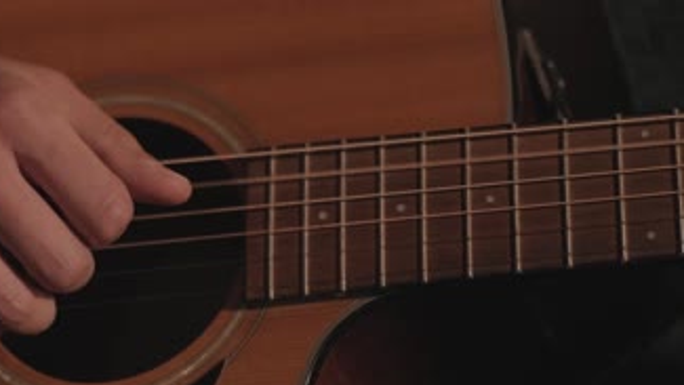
Based on the photo, the length of the fret wire at [344, 219] is estimated at 52 mm.
The fret wire at [344, 219] sits 673 mm from the camera.
The longest side of the guitar soundhole is approximately 96 mm.
Relative to the camera, the guitar soundhole sits at a depth of 706 mm.
